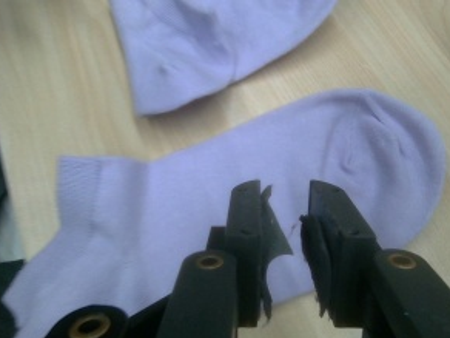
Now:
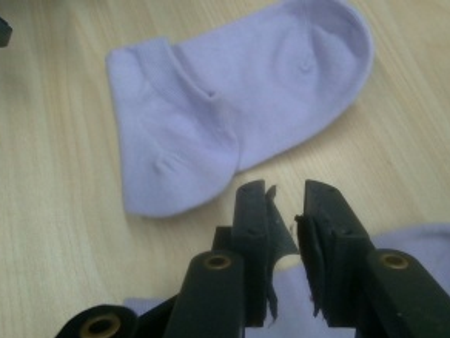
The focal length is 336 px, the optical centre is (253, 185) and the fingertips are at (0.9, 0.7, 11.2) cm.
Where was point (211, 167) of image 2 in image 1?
[210, 72]
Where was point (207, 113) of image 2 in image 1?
[203, 28]
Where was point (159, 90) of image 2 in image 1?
[159, 15]
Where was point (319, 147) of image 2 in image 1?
[304, 58]
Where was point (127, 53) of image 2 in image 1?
out of view
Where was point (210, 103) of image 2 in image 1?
[206, 16]
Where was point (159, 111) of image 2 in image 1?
[160, 34]
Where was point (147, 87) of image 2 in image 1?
[148, 14]
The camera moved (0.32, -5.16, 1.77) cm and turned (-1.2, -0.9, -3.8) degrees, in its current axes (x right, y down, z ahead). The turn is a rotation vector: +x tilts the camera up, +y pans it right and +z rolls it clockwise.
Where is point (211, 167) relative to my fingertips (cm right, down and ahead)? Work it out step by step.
Match in image 1: (210, 72)
Lens distortion: small
Corrected for the turn = (210, 72) rotated by (1.2, 0.9, 3.8) degrees = (223, 62)
Disparity in y = 62 − 167 = -105 px
Pixels from centre = 62 − 185 = -123 px
Depth = (focal length × move down − pixels from centre × move ahead) ÷ disparity = (336 × (-5.16) − (-123) × 1.77) ÷ (-105) = (-1733.76 − (-217.71)) ÷ (-105) = -1516.05 ÷ (-105) = 14.4 cm
Right of the camera = (x − centre x) × depth ÷ focal length = (211 − 253) × 14.4 ÷ 336 = -1.8 cm
Down from the camera = (y − centre y) × depth ÷ focal length = (167 − 185) × 14.4 ÷ 336 = -0.8 cm
Offset = (right, down, depth) − fingertips = (-1.8, -0.8, 14.4) − (0.9, 0.7, 11.2) = (-2.7, -1.5, 3.2) cm
Between the fingers? no
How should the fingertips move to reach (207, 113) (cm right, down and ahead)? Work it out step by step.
Match in image 1: (203, 28)
Lens distortion: small
Corrected for the turn = (203, 28) rotated by (1.2, 0.9, 3.8) degrees = (219, 17)
Disparity in y = 17 − 113 = -96 px
Pixels from centre = 17 − 185 = -168 px
Depth = (focal length × move down − pixels from centre × move ahead) ÷ disparity = (336 × (-5.16) − (-168) × 1.77) ÷ (-96) = (-1733.76 − (-297.36)) ÷ (-96) = -1436.4 ÷ (-96) = 15.0 cm
Right of the camera = (x − centre x) × depth ÷ focal length = (207 − 253) × 15.0 ÷ 336 = -2.1 cm
Down from the camera = (y − centre y) × depth ÷ focal length = (113 − 185) × 15.0 ÷ 336 = -3.2 cm
Offset = (right, down, depth) − fingertips = (-2.1, -3.2, 15.0) − (0.9, 0.7, 11.2) = (-3.0, -3.9, 3.8) cm
Between the fingers? no
